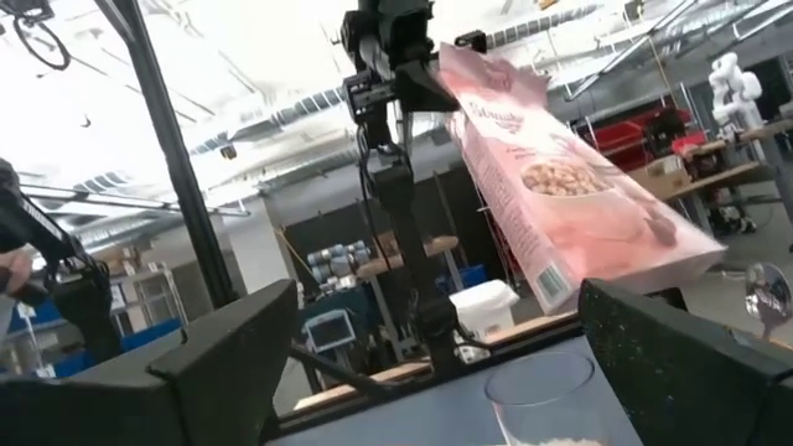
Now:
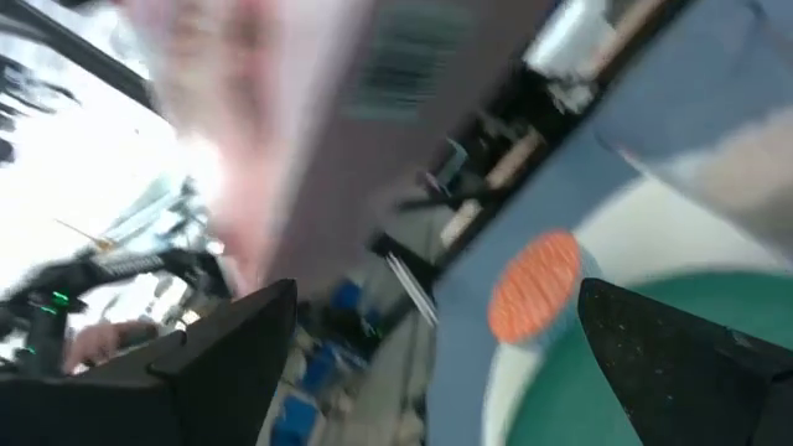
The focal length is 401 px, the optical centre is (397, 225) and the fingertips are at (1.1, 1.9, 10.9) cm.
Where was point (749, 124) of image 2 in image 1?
[569, 438]
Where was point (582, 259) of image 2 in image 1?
out of view
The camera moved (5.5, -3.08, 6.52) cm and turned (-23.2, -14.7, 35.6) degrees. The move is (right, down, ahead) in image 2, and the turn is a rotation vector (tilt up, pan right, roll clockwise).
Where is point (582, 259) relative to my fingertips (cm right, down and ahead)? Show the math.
Same point in image 1: out of view, so can't triangulate
Estimated depth ≈ 33.5 cm
Right of the camera ≈ 15.6 cm
Down from the camera ≈ 2.8 cm
Offset = (right, down, depth) − fingertips = (15.6, 2.8, 33.5) − (1.1, 1.9, 10.9) = (14.5, 0.9, 22.6) cm
Between the fingers? no
